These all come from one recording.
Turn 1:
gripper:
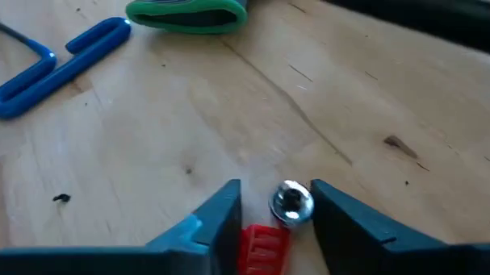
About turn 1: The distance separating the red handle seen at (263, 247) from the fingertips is 2.4 cm.
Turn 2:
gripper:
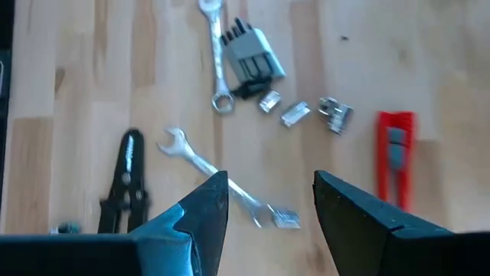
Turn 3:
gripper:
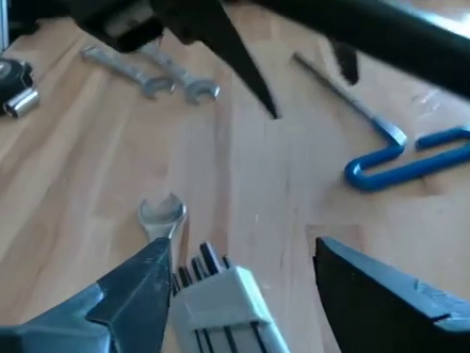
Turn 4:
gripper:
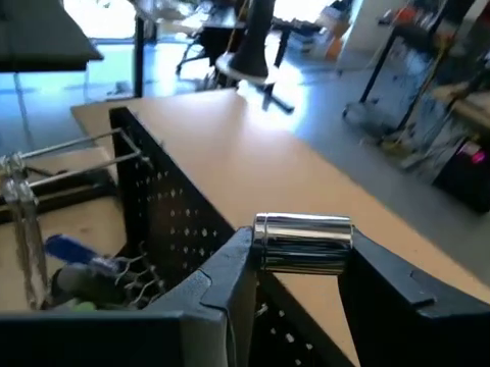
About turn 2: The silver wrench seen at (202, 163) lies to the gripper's left.
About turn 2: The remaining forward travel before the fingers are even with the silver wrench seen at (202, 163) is 12.7 cm.
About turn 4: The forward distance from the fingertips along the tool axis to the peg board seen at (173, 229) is 17.4 cm.
